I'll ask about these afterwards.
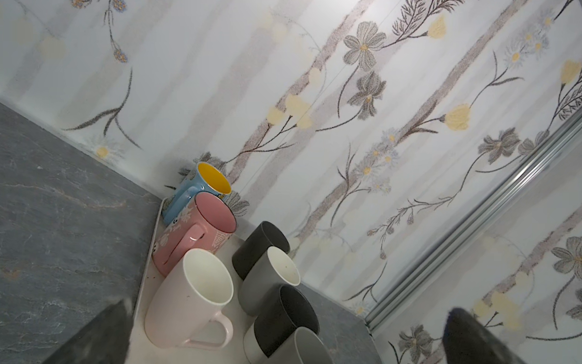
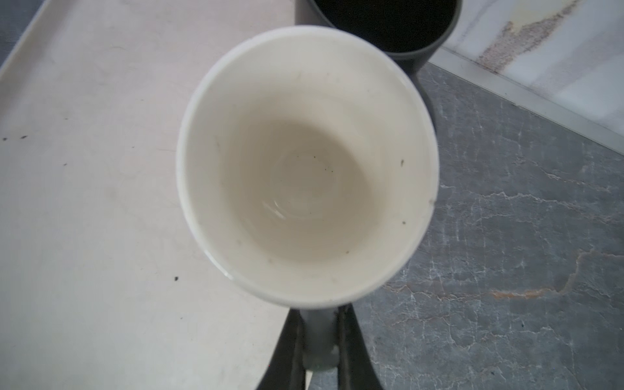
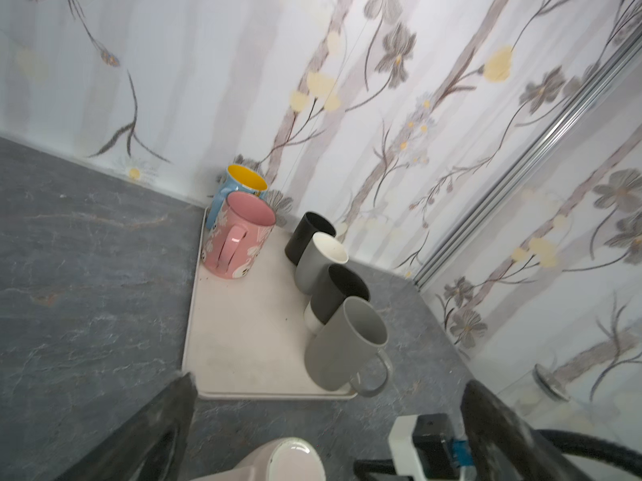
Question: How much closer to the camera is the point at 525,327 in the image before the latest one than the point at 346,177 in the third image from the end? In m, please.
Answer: 0.617 m

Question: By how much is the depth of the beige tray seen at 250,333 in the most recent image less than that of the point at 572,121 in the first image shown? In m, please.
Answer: 0.470 m

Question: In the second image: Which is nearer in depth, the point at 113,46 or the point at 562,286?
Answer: the point at 113,46

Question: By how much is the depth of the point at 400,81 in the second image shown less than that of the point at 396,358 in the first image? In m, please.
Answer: 0.891 m

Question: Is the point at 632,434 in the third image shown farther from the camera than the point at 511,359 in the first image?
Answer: yes

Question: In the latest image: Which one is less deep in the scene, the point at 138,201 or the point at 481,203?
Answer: the point at 138,201

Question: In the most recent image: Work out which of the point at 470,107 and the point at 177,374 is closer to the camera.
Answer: the point at 177,374

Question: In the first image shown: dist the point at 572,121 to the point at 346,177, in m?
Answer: 0.655 m

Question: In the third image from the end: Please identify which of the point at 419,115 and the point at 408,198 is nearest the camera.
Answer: the point at 419,115

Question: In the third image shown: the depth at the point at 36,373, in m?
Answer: 0.254 m

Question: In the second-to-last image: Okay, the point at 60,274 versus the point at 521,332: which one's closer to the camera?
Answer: the point at 60,274

